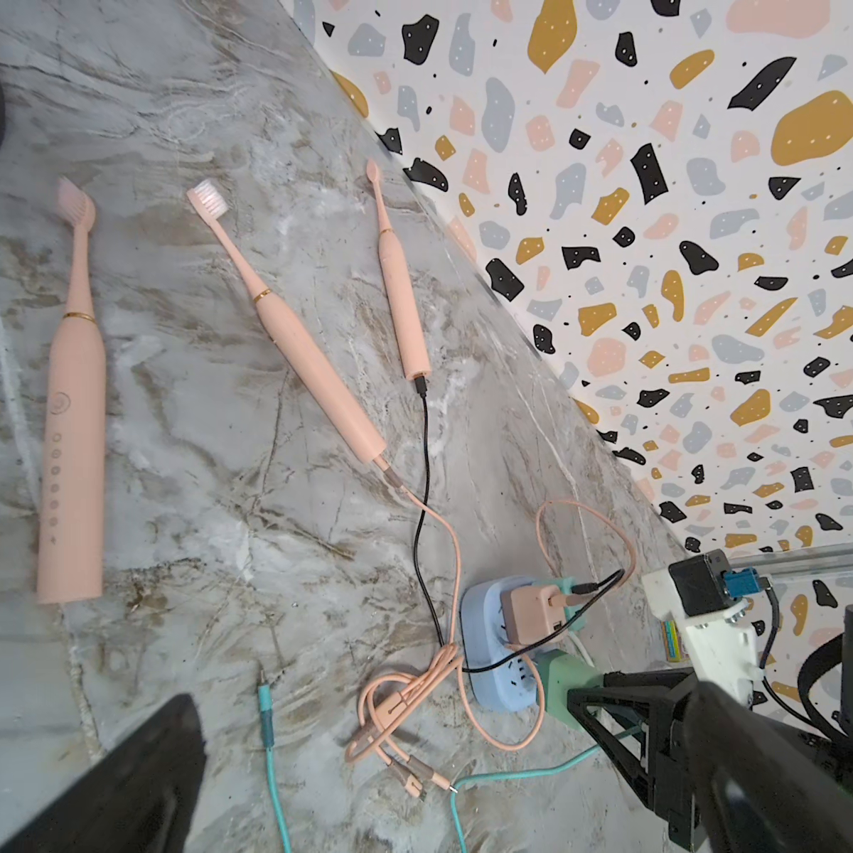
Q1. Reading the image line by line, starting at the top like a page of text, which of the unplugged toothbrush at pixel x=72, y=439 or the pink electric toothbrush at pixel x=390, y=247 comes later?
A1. The unplugged toothbrush

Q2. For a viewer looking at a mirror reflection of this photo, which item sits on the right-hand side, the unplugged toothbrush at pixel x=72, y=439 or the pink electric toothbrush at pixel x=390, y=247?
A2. The unplugged toothbrush

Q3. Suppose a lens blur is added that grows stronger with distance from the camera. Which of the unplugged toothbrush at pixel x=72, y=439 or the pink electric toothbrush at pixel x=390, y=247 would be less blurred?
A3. The unplugged toothbrush

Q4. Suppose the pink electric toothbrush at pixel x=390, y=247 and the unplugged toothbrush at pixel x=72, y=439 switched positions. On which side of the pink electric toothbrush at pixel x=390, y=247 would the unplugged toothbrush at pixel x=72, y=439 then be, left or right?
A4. Right

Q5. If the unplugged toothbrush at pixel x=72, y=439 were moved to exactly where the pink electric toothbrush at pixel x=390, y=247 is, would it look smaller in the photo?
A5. Yes

